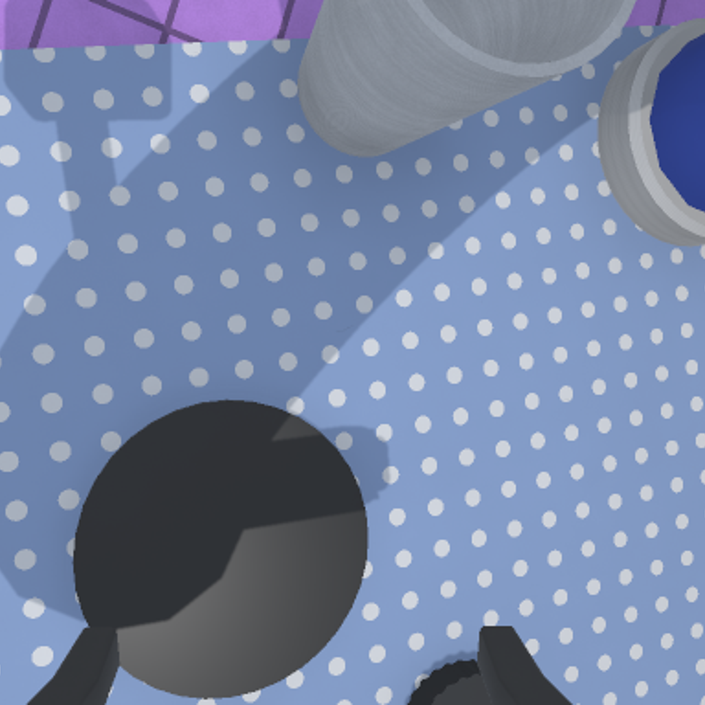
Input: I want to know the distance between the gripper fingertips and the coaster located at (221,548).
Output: 0.071 m.
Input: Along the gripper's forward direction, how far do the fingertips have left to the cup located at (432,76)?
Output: 0.039 m.
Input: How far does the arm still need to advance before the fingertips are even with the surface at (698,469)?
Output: 0.126 m.
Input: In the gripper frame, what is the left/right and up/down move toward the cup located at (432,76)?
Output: 0.032 m right / 0.132 m up.
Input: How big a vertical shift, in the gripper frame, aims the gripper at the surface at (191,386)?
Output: 0.038 m up.
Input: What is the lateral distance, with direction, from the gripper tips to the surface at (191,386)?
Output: 0.037 m left.
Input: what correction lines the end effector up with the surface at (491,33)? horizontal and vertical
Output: 0.060 m right / 0.150 m up.
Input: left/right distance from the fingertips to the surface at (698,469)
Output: 0.174 m right.
